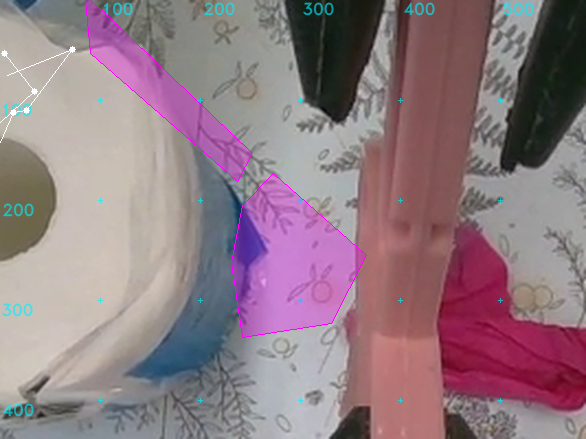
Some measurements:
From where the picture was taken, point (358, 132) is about 35.4 centimeters away.
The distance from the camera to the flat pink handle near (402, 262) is 10.8 centimeters.
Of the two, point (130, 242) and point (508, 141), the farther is point (130, 242).
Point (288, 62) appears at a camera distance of 36.4 centimeters.
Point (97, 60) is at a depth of 26.0 centimeters.
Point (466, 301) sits 32.6 centimeters from the camera.
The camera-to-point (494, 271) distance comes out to 33.1 centimeters.
